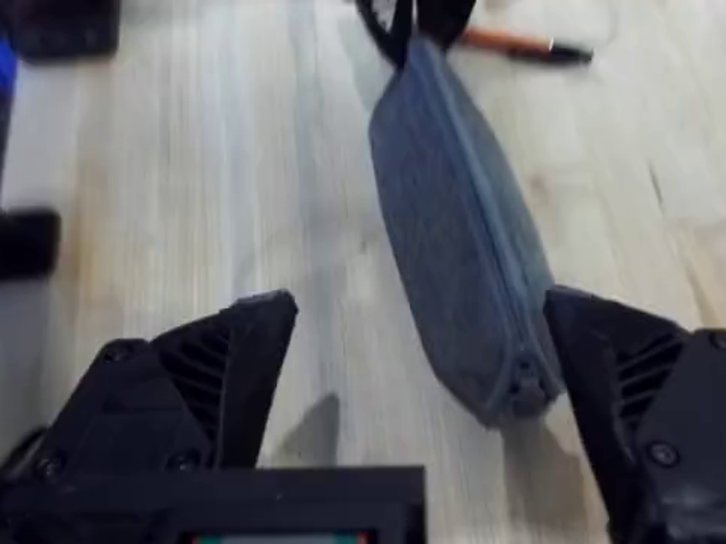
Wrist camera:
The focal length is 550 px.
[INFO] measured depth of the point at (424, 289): 13 inches.
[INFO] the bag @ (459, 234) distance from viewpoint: 11 inches.
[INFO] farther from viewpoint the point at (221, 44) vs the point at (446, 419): The point at (221, 44).
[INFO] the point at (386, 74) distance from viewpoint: 16 inches.
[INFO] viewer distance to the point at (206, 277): 15 inches.
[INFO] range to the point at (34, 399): 14 inches.
